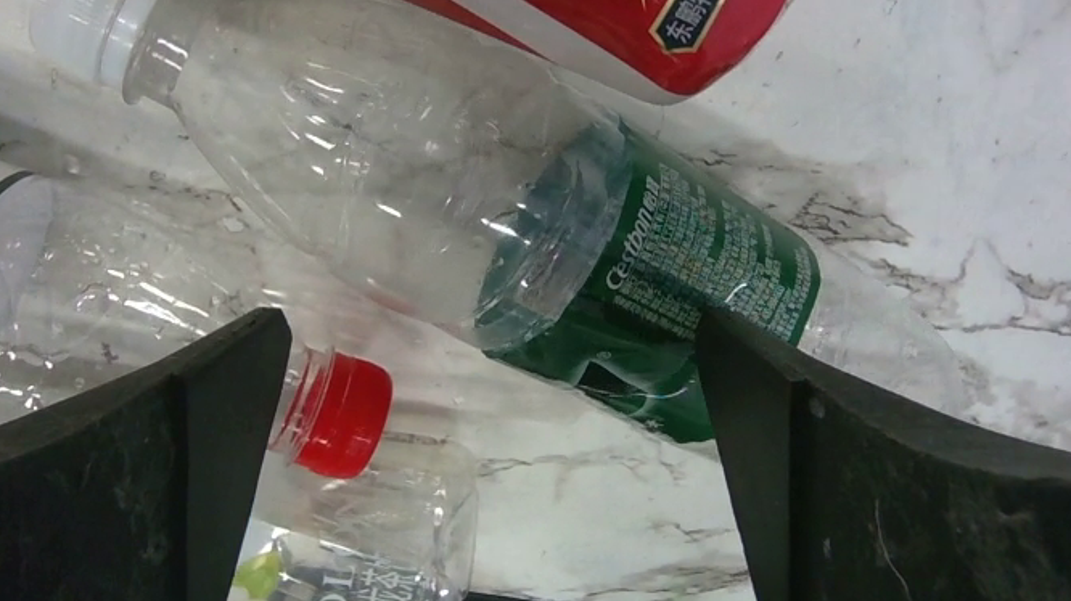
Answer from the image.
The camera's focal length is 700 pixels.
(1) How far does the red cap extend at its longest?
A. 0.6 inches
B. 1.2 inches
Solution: B
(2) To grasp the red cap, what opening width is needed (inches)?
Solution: 0.9 inches.
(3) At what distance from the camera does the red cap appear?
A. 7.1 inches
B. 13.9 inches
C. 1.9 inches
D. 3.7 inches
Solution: A
